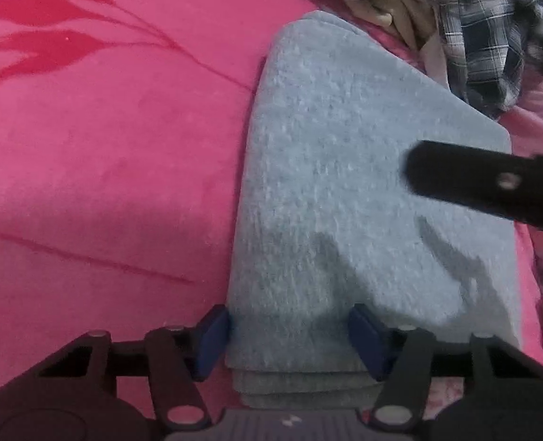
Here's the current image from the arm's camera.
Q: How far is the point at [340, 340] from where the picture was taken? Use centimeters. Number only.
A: 14.9
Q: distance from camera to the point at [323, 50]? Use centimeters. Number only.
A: 19.5
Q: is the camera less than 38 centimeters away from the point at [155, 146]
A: Yes.
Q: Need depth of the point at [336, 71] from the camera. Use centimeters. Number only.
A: 19.6
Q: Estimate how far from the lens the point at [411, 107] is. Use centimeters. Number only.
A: 21.7
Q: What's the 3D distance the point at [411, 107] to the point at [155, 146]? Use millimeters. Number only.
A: 165
